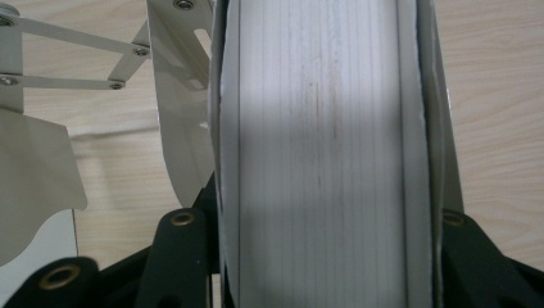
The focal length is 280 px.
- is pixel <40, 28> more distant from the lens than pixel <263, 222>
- Yep.
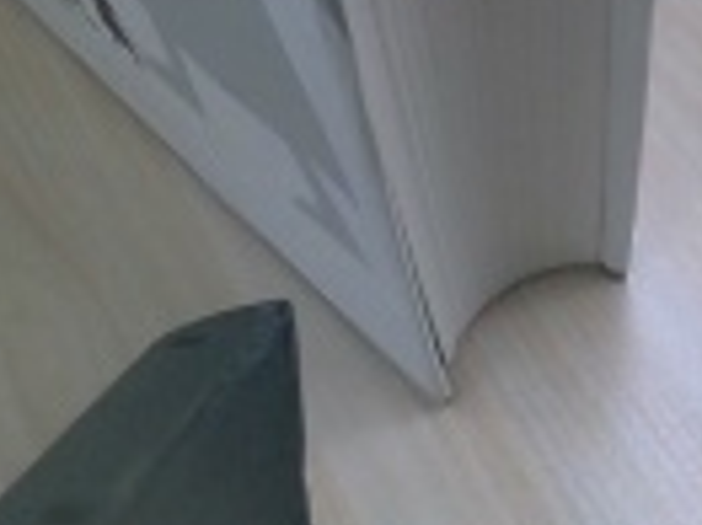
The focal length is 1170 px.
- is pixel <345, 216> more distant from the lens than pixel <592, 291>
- Nope.
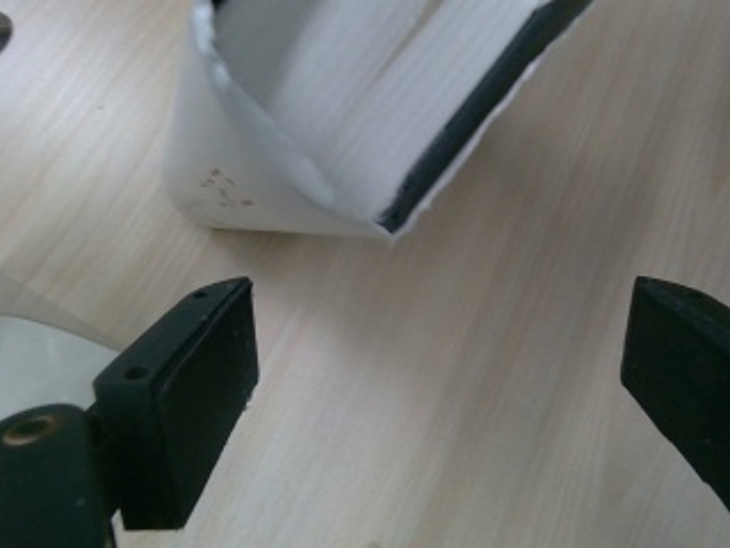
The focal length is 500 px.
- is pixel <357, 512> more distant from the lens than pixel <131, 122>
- Nope.
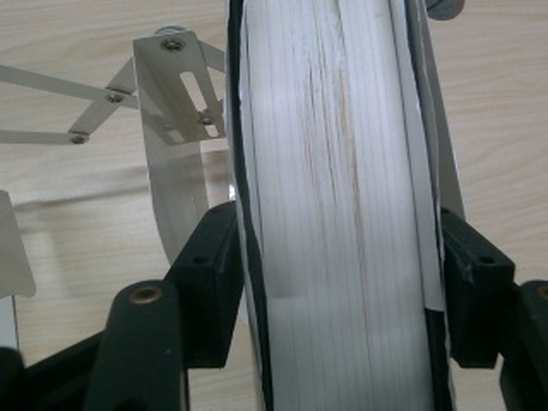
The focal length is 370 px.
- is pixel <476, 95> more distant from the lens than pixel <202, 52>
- Yep.
